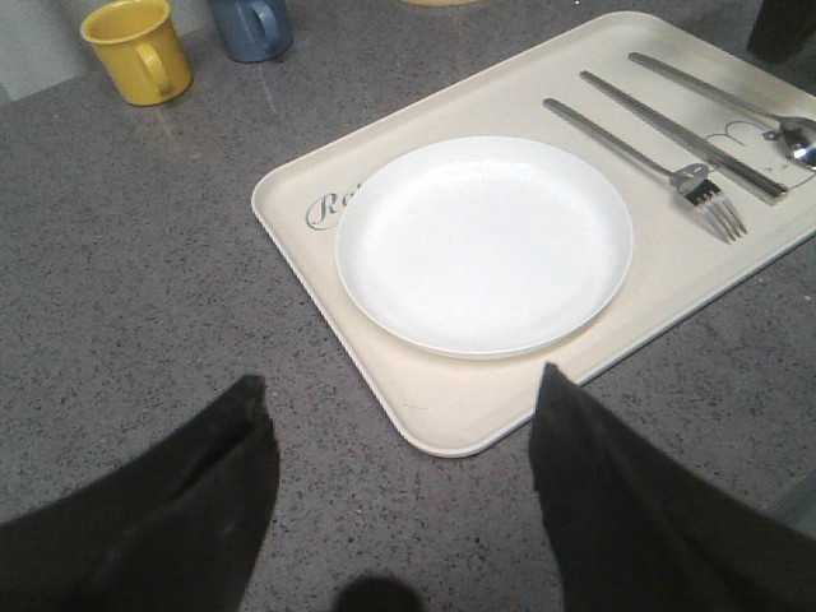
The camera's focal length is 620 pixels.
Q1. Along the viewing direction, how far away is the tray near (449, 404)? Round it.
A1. Approximately 0.34 m.

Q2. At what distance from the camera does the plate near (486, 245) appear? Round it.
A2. Depth: 0.41 m.

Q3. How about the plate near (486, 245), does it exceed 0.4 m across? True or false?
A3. False.

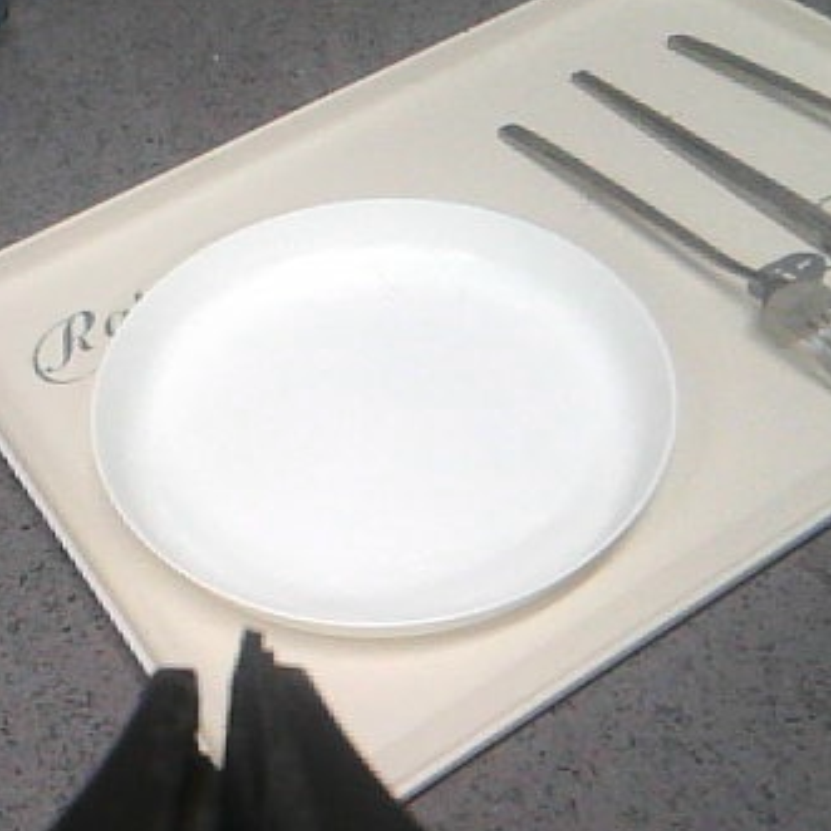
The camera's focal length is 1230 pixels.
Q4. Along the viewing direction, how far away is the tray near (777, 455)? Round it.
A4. Approximately 0.38 m.

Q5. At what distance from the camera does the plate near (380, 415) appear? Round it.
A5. Depth: 0.41 m.

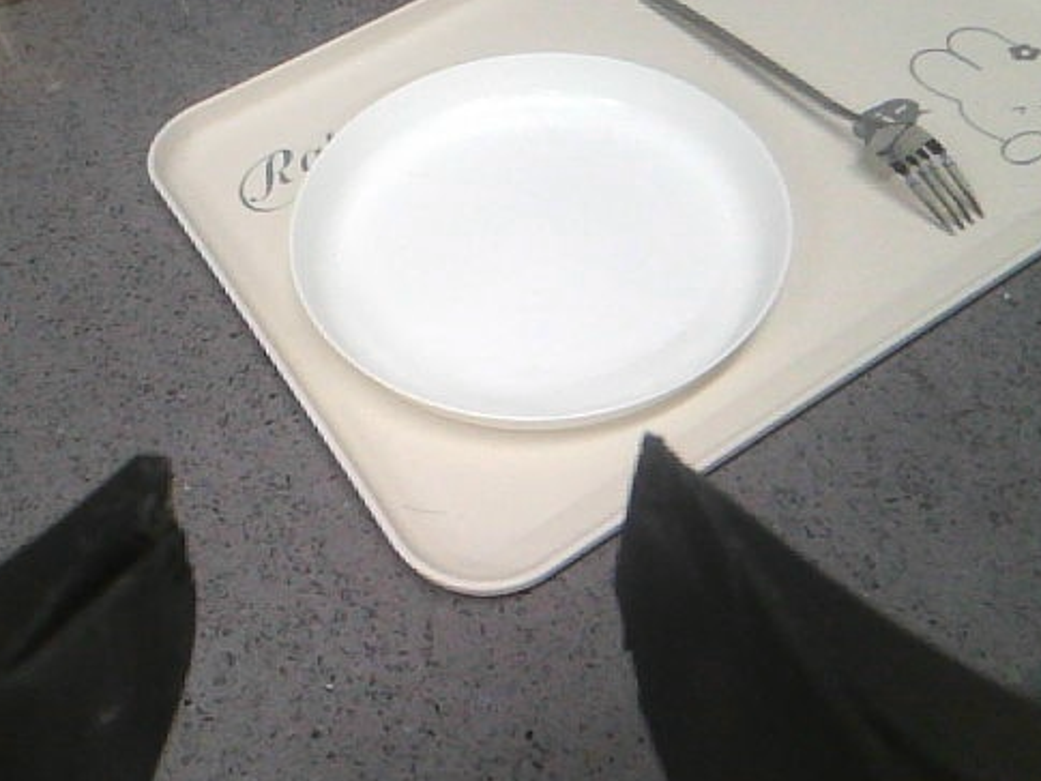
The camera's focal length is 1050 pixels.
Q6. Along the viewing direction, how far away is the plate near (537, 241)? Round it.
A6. Approximately 0.40 m.

